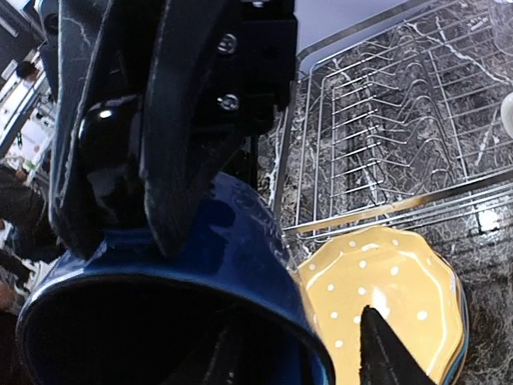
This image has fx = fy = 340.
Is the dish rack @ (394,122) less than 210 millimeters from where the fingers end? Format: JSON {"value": false}
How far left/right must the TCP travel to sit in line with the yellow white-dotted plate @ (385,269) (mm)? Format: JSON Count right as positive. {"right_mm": 78}
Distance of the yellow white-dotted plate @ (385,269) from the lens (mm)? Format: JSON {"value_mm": 295}
